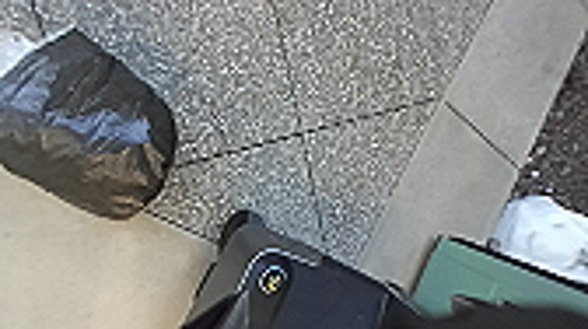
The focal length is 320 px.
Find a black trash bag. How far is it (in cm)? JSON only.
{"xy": [89, 127], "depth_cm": 53.6}
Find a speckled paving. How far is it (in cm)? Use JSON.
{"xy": [299, 82], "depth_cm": 89.8}
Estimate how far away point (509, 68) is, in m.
1.159
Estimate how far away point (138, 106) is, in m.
0.584
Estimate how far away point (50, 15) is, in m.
0.706
